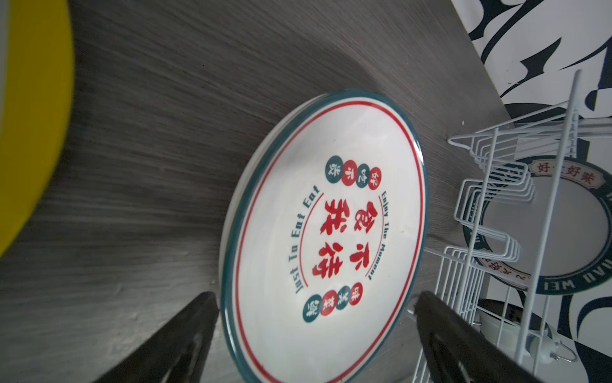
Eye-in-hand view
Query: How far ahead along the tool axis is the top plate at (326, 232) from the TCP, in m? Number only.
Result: 0.063
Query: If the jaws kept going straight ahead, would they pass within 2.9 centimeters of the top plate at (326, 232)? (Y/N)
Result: Y.
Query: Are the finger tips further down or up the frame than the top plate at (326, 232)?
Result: Down.
